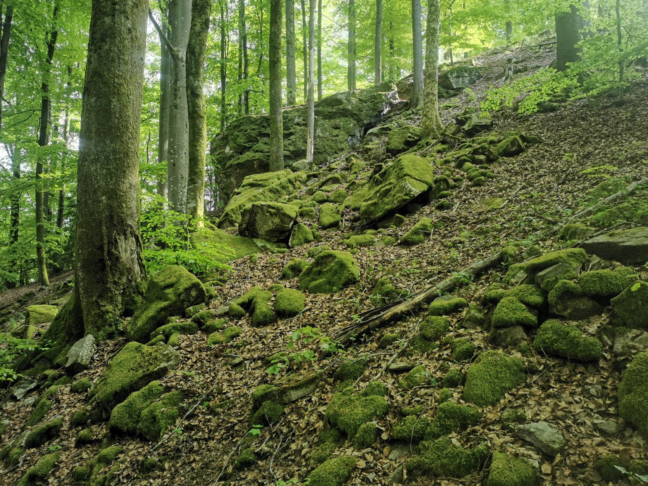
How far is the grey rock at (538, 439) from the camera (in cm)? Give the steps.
Opposite edges: (517, 425), (559, 450)
Actual span ≈ 35.1 cm
Apparent span = √((559 - 517)² + (450 - 425)²) = 49 px
Focal length ≈ 340 px
Depth = focal length × actual span / apparent span = 340 × 35.1 / 49 = 243.6 cm
